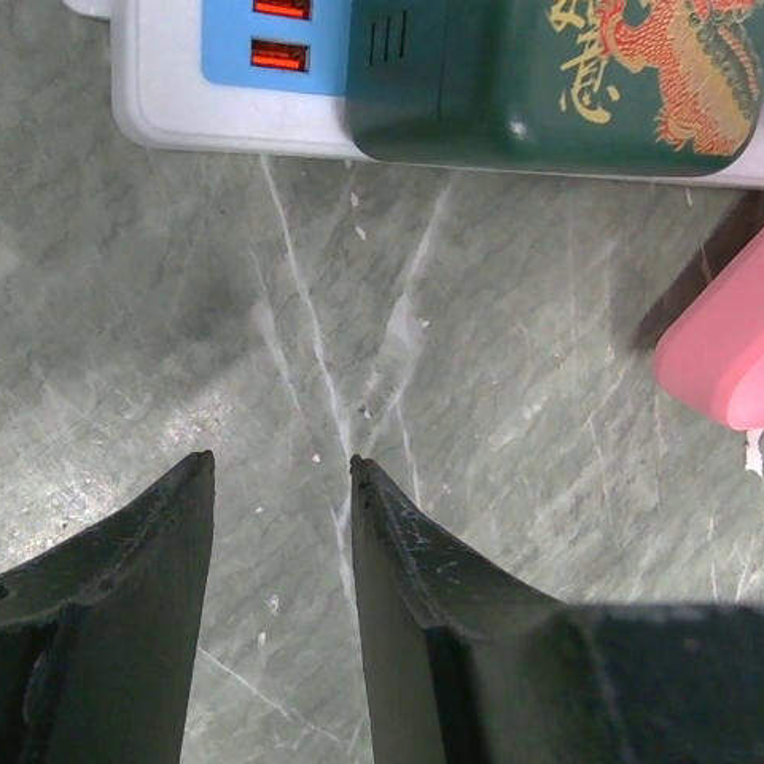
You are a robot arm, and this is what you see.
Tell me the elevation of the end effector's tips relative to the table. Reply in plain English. The fingertips are 0.048 meters off the table.
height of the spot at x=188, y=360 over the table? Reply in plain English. Relative to the table, the height of the spot at x=188, y=360 is 0.000 meters.
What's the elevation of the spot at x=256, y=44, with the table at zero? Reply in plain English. The spot at x=256, y=44 is 0.029 meters above the table.
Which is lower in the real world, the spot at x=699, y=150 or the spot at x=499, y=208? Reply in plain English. Of the spot at x=699, y=150 and the spot at x=499, y=208, the spot at x=499, y=208 is lower.
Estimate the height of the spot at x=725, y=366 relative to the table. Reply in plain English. Relative to the table, the height of the spot at x=725, y=366 is 0.044 meters.
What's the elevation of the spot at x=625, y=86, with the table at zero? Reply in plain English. The spot at x=625, y=86 is 0.089 meters above the table.
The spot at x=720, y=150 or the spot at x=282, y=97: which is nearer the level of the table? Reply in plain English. The one that's lower is the spot at x=282, y=97.
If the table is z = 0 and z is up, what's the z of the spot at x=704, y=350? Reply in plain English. The spot at x=704, y=350 is 0.036 meters above the table.
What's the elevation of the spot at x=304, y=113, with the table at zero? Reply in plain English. Measured up from the table, the spot at x=304, y=113 is at 0.030 meters.
